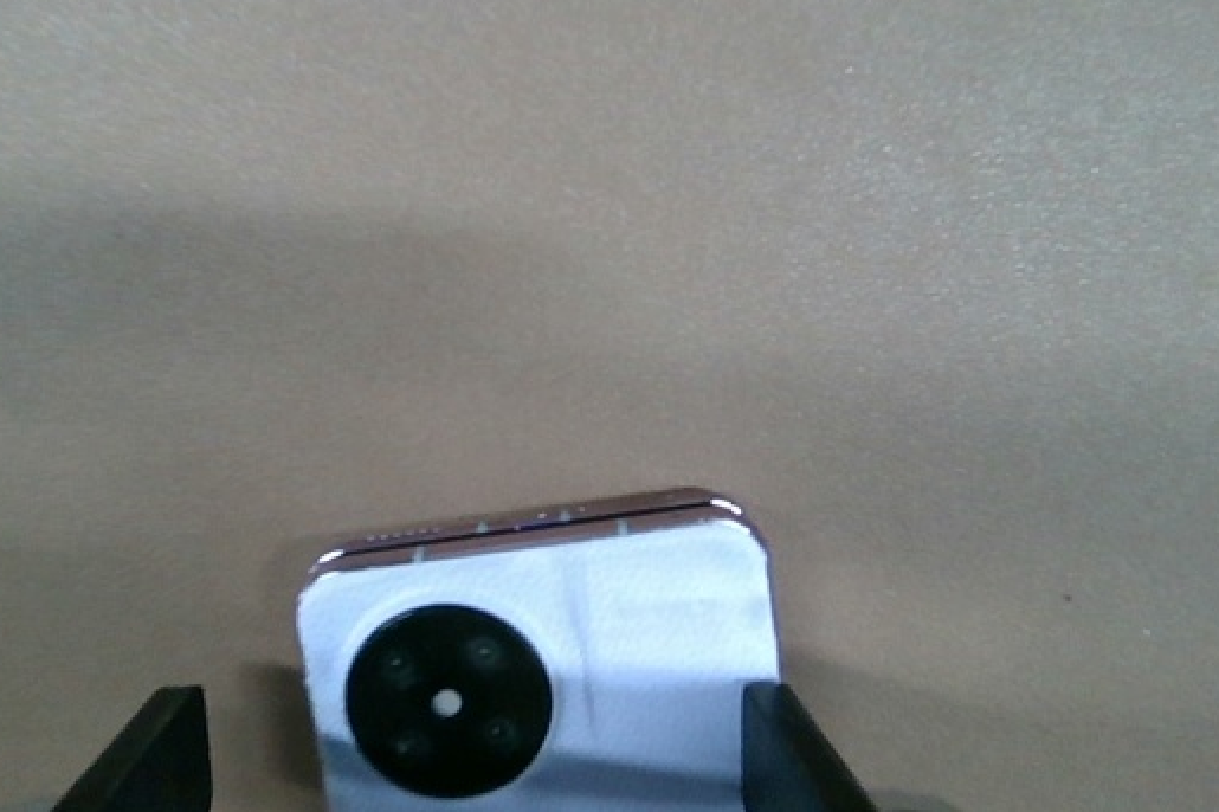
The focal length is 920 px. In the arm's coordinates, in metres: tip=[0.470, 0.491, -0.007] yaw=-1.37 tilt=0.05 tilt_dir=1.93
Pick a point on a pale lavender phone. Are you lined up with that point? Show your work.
Pale lavender phone: at (557, 623)
Going straight down, the gripper lands at: (478, 699)
Offset right in the image: about 0.015 m
Offset up in the image: about 0.023 m
Image right, in the arm's axes = (cos(yaw), sin(yaw)) = (cos(-1.37), sin(-1.37)) = (0.199, -0.980)
Image up, in the arm's axes = (-sin(yaw), cos(yaw)) = (0.980, 0.199)
Move = offset right * image right + offset up * image up = 0.015 * (0.199, -0.980) + 0.023 * (0.980, 0.199) = (0.026, -0.010) m
New position = tip + move = (0.470, 0.491) + (0.026, -0.010) = (0.496, 0.481) m
Length of the move = sqrt(0.026^2 + (-0.010)^2) = 0.028 m
Lined up (within 0.02 m)? 0.028 >= 0.02, so no
